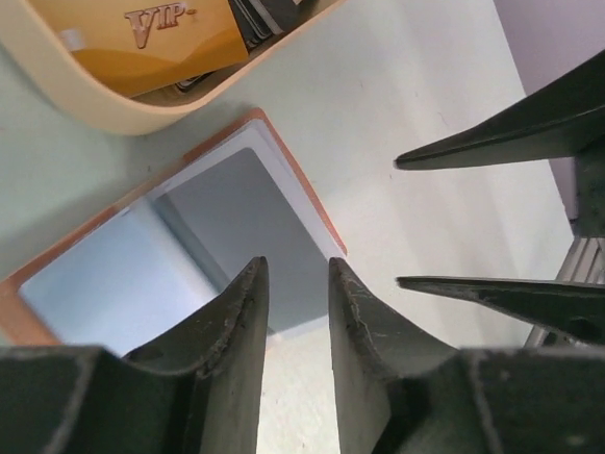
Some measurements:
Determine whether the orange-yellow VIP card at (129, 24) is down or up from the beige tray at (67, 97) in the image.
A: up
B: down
A
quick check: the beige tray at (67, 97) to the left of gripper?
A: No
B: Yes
B
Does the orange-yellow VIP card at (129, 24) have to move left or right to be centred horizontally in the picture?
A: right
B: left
A
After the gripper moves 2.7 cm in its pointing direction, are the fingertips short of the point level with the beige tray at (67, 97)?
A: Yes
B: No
A
